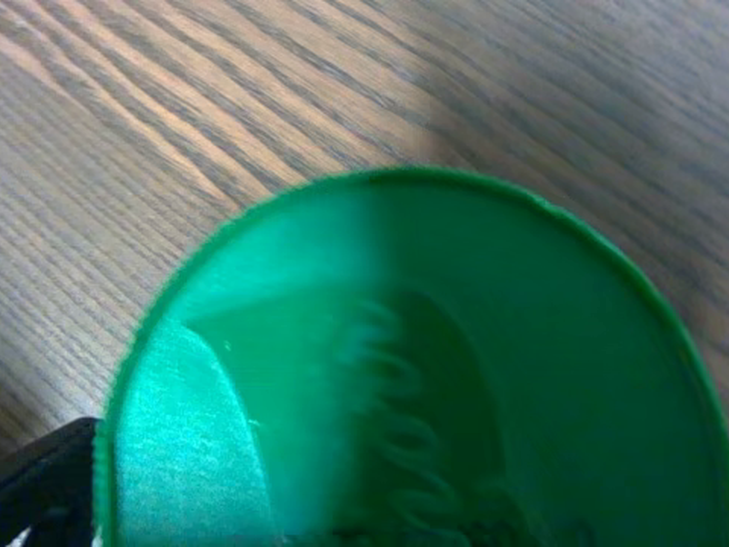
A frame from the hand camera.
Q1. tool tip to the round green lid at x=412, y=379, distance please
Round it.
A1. approx. 2 inches

